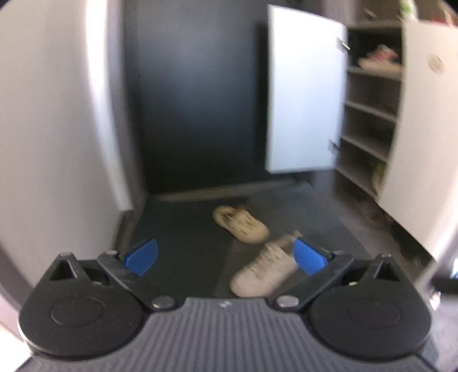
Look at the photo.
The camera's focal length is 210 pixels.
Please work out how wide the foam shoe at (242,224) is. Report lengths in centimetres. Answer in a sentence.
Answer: The real width of the foam shoe at (242,224) is roughly 11.2 cm.
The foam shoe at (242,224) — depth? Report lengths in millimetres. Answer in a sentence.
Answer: The foam shoe at (242,224) is at a depth of 840 mm.
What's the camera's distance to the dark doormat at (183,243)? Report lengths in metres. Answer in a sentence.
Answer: The camera is separated from the dark doormat at (183,243) by 0.830 m.
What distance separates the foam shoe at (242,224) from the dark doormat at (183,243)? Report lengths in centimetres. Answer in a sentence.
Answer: Going straight from the foam shoe at (242,224) to the dark doormat at (183,243) covers 25.2 cm.
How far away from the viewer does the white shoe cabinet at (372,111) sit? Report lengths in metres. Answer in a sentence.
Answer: The camera sees the white shoe cabinet at (372,111) at a depth of 0.706 m.
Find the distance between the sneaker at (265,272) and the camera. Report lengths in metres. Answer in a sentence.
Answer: The camera is separated from the sneaker at (265,272) by 0.631 m.
